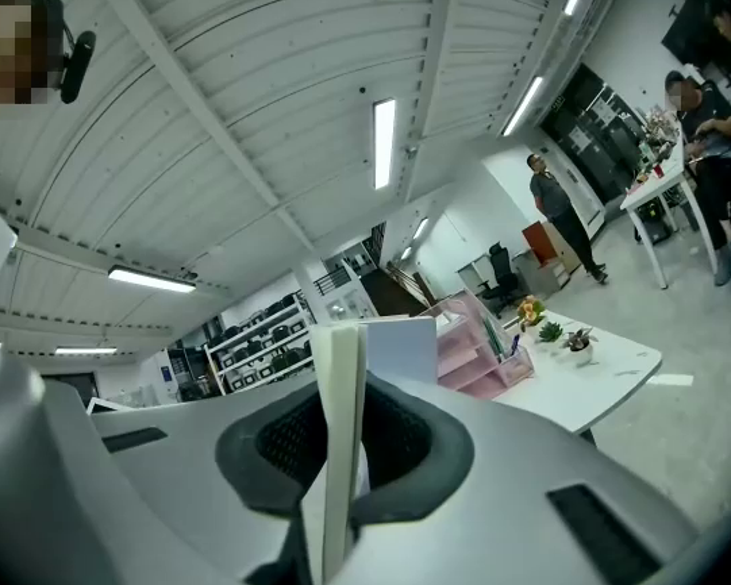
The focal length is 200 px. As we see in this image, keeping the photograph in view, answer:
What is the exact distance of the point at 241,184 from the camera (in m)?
1.737

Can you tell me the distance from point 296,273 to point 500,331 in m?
3.550

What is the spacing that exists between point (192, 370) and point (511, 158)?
34.314 ft

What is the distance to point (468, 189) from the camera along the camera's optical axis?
357.4cm

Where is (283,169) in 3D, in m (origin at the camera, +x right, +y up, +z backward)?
(-0.896, 1.333, -1.880)

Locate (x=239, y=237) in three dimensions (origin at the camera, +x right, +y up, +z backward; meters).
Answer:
(-1.765, 0.753, -2.495)

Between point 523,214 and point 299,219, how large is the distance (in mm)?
3676

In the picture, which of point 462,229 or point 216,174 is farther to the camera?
point 462,229

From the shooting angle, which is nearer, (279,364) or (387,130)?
(387,130)

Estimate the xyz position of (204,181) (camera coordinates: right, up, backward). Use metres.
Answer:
(-1.532, 1.027, -1.439)

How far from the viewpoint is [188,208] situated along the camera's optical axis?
158.1 centimetres

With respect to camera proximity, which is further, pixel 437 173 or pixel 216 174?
pixel 437 173

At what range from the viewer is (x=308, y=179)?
222.2 cm

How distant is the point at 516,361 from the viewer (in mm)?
514

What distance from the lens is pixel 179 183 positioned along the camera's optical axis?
127.1 centimetres

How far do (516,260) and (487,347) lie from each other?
3.456 metres

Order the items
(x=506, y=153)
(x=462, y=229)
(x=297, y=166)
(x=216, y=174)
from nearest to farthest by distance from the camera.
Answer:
(x=216, y=174)
(x=297, y=166)
(x=506, y=153)
(x=462, y=229)

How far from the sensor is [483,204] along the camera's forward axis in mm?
3467

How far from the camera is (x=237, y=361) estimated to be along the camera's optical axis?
3.282 metres

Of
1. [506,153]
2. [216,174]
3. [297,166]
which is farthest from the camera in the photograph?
[506,153]

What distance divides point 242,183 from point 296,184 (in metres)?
0.671

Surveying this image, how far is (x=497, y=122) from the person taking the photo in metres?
2.643

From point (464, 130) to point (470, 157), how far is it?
1.772ft
